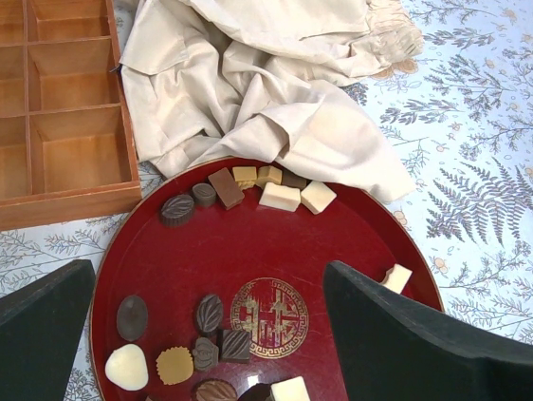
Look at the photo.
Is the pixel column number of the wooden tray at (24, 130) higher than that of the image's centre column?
no
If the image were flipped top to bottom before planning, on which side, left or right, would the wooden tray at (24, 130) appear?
left
